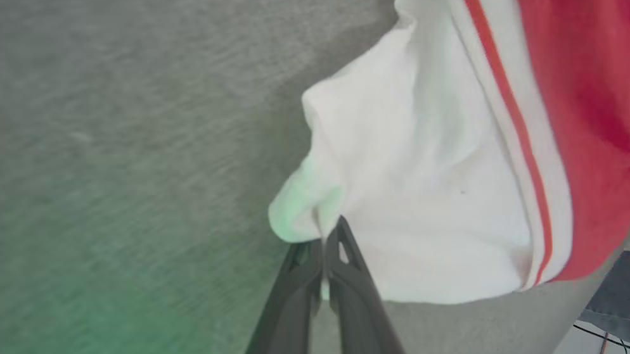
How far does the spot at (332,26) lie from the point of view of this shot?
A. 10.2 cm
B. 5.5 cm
A.

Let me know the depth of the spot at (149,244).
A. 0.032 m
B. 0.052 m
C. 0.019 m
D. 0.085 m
D.

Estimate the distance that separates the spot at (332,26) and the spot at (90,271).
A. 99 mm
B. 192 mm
A.

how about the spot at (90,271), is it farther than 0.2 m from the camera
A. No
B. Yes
A.

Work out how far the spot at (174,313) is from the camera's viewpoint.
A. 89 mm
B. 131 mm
A.

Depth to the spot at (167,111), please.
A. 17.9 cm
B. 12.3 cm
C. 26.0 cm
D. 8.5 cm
D.

